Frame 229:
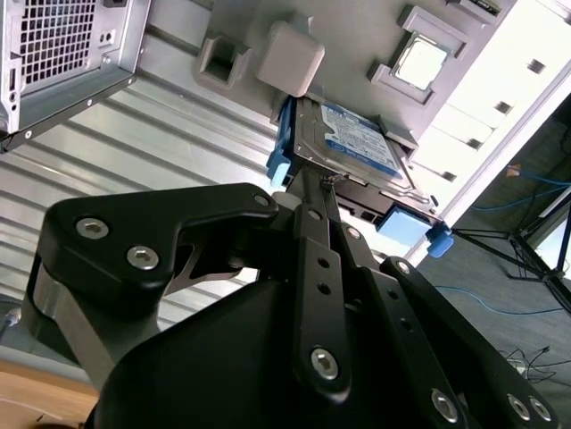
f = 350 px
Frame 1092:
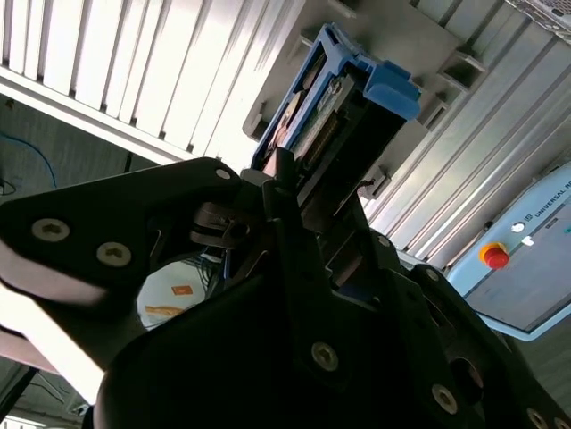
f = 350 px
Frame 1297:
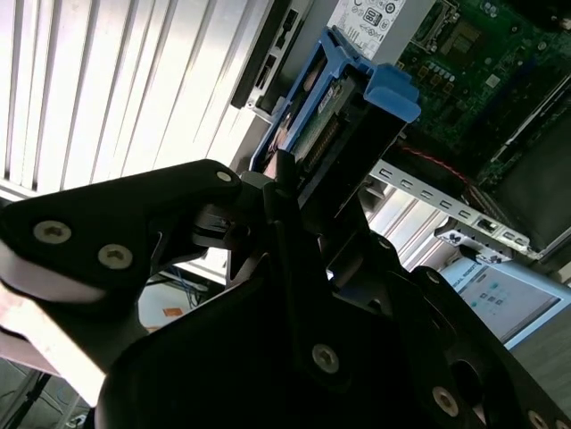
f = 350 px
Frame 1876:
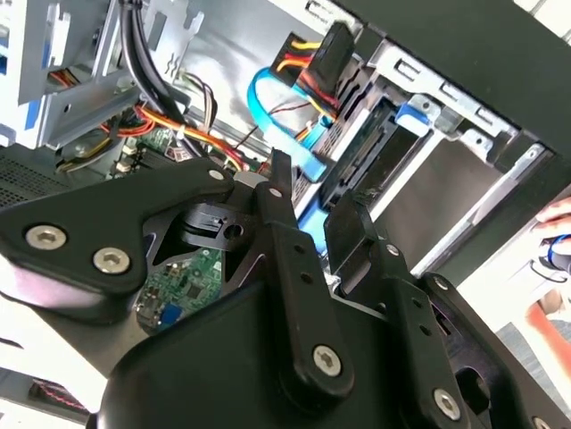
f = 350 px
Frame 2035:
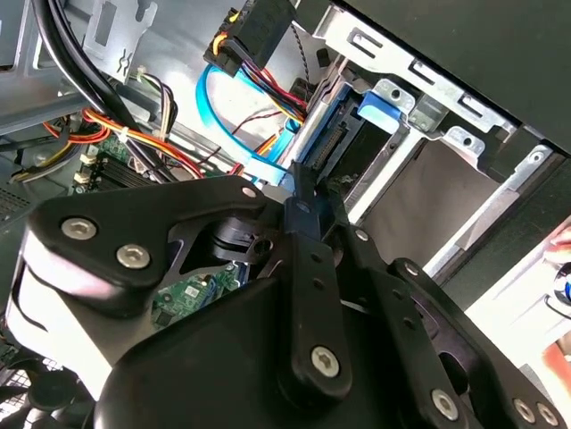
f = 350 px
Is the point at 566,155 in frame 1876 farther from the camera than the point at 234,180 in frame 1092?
Yes.
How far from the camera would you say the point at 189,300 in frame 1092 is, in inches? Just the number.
63.2
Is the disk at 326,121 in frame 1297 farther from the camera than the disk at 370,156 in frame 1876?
No.
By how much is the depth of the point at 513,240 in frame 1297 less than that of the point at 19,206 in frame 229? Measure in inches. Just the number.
2.7
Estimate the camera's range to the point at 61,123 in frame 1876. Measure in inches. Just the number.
8.2
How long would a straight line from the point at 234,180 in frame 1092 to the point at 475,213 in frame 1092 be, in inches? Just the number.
19.4
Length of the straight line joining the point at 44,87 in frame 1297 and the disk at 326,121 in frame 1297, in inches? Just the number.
18.3
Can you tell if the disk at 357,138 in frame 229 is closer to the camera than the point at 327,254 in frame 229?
No.
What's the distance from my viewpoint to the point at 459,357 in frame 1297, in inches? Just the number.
3.8
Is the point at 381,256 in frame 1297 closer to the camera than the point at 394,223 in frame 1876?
Yes.
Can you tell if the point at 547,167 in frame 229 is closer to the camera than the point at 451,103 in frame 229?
No.
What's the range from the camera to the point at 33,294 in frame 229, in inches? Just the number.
3.2
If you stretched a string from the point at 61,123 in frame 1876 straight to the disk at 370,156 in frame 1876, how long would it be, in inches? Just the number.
7.2
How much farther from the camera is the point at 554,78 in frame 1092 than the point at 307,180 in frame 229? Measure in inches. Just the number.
9.9
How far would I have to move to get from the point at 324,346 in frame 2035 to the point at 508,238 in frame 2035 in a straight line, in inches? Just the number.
4.5
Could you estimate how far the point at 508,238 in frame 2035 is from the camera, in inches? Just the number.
5.6
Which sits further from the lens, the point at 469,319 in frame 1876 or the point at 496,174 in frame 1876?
point at 496,174 in frame 1876
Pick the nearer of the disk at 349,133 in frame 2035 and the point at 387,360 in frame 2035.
point at 387,360 in frame 2035
